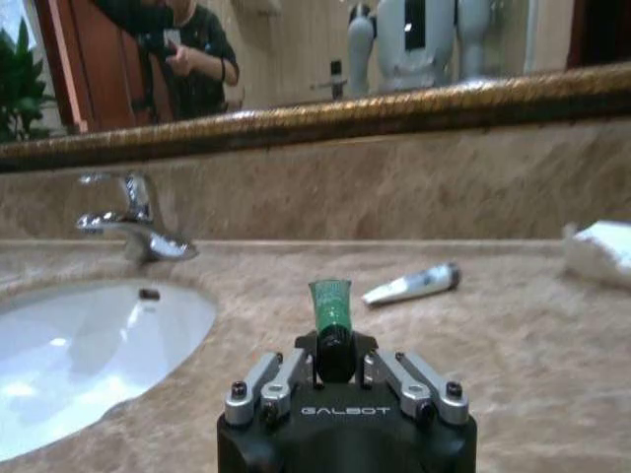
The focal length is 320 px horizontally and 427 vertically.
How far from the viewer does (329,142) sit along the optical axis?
1.727 ft

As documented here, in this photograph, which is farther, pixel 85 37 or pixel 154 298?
pixel 85 37

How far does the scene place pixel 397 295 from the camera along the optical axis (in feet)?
1.186

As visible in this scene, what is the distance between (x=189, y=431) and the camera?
0.773ft

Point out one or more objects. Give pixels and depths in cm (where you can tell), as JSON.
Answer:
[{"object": "sink", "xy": [70, 340]}, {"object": "short dark-green tube", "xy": [329, 304]}, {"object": "thin white tube", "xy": [410, 286], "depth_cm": 36.4}, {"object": "chrome faucet", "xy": [132, 221], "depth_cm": 52.4}, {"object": "flat white packet", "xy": [599, 251], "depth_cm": 35.1}]

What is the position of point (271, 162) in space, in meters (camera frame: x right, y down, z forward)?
(-0.082, -0.106, 0.560)

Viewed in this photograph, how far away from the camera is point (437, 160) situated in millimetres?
487

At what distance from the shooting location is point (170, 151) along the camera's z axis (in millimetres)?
612

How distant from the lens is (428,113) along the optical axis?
0.472 metres

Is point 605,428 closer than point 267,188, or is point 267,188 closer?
point 605,428

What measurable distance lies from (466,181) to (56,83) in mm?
1707

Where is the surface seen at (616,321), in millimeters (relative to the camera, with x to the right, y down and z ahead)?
(279, 55, 298)

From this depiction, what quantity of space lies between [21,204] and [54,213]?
0.108 m

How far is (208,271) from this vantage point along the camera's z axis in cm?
50.4

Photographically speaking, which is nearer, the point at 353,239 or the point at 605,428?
the point at 605,428

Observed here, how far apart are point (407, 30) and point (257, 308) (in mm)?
1078

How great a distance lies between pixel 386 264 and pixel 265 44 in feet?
8.956

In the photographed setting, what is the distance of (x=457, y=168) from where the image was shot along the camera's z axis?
482 millimetres
